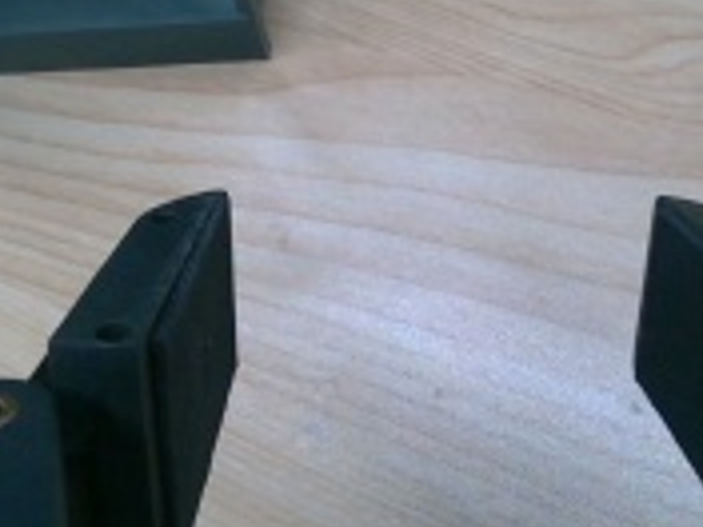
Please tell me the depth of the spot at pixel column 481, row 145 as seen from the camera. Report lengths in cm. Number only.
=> 18.1
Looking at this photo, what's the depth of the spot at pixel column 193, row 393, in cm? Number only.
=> 8.5
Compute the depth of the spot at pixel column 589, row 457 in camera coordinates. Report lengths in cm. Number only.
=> 14.3
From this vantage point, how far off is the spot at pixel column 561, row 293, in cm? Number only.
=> 16.0
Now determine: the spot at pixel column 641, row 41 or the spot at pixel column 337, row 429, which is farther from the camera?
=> spot at pixel column 641, row 41
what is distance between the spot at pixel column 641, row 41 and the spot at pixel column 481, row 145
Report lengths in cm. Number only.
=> 4.5
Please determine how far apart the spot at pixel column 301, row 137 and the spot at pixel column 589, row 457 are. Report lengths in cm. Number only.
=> 9.1
